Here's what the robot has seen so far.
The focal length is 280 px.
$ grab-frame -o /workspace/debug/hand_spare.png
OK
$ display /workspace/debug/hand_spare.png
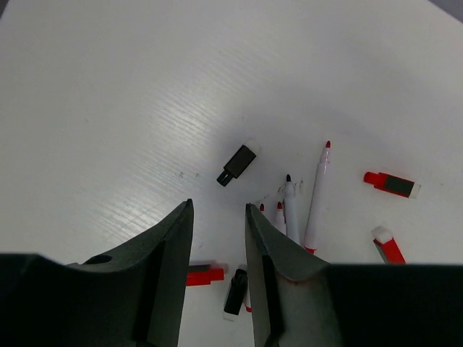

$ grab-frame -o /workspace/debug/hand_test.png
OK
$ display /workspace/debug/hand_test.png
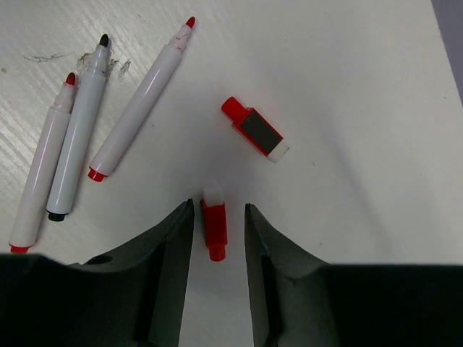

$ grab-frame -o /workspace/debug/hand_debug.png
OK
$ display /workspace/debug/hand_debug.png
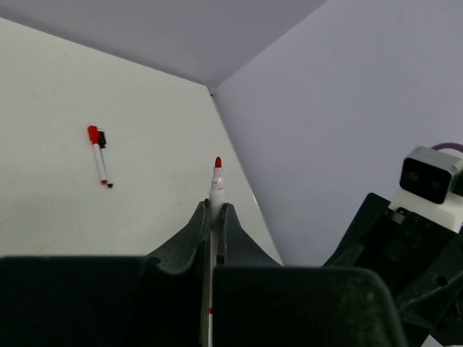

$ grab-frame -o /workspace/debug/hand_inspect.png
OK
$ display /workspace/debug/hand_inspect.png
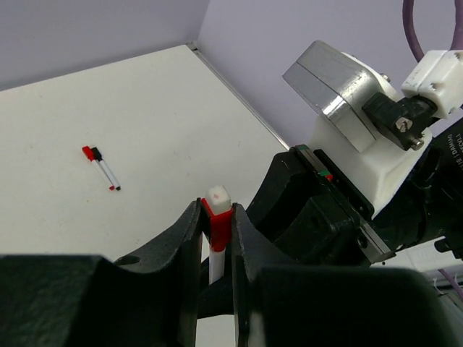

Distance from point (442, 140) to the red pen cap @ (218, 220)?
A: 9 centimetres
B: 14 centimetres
B
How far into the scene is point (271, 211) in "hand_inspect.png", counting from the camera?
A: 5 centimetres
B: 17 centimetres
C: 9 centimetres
B
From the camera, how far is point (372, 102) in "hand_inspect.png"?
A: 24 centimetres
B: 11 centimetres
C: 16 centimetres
B
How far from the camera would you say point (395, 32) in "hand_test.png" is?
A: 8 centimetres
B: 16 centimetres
B
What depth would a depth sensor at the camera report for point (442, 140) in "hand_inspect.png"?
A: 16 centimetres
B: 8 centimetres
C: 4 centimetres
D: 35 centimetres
A
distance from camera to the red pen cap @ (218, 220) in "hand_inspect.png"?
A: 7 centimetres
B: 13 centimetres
B
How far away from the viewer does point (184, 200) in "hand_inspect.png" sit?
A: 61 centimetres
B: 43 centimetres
A
